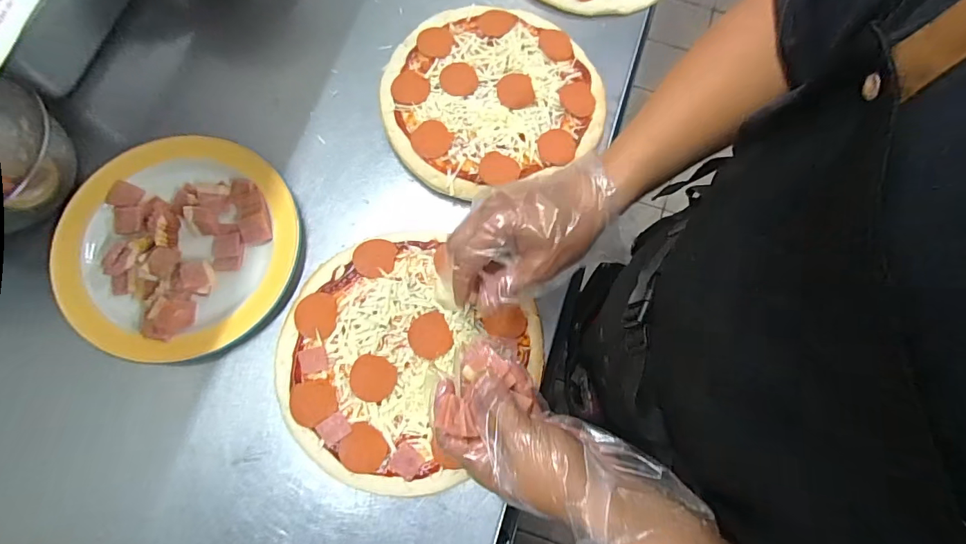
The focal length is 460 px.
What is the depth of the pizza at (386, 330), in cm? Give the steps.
Opposite edges: (445, 234), (294, 439)
Physical size ≈ 25.6 cm
Size in pixels = sqrt((445 - 294)^2 + (439 - 234)^2) = 255 px
Depth = focal length * physical size / size in pixels = 460 * 25.6 / 255 = 46.2 cm
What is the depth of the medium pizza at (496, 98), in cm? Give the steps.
Opposite edges: (378, 103), (606, 103)
Physical size ≈ 26.6 cm
Size in pixels = 606 - 378 = 228 px
Depth = focal length * physical size / size in pixels = 460 * 26.6 / 228 = 53.7 cm
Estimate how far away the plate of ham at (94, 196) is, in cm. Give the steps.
Opposite edges: (49, 250), (299, 248)
Physical size ≈ 26.0 cm
Size in pixels = sqrt((299 - 49)^2 + (250 - 248)^2) = 250 px
Depth = focal length * physical size / size in pixels = 460 * 26.0 / 250 = 47.8 cm
